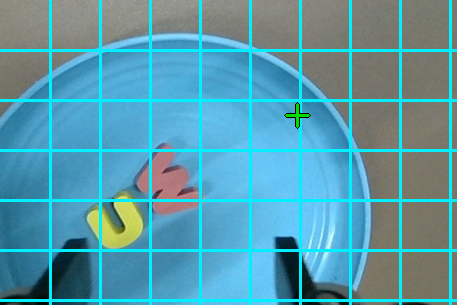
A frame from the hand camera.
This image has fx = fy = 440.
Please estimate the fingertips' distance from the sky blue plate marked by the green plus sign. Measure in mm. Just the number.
92

